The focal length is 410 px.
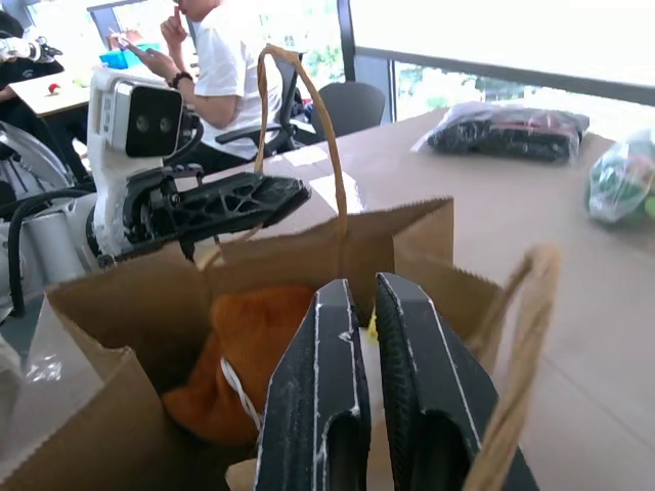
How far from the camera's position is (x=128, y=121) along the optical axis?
21.8 cm

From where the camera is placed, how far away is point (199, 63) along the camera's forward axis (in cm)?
118.1

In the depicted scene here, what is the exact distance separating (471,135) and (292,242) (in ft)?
1.53

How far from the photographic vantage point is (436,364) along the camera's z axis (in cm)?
6.4

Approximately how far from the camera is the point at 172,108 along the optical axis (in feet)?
0.79

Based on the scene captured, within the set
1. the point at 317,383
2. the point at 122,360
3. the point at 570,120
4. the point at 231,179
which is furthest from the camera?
the point at 570,120

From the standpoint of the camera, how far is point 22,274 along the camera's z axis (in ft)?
0.86

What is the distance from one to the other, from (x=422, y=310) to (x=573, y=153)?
1.901 feet

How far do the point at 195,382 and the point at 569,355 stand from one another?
25.9 cm

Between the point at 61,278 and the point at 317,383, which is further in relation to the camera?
the point at 61,278

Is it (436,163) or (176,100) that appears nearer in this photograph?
(176,100)

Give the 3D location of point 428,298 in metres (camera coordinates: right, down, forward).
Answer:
(0.021, 0.010, 0.080)

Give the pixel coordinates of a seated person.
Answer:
(232, 63)

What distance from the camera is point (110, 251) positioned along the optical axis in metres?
0.24

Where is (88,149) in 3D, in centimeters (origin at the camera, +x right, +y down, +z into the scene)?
(-13.3, -5.5, 22.9)

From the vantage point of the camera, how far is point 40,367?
0.37 m

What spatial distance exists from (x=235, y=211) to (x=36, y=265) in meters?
0.14

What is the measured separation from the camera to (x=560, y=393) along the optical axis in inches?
10.54
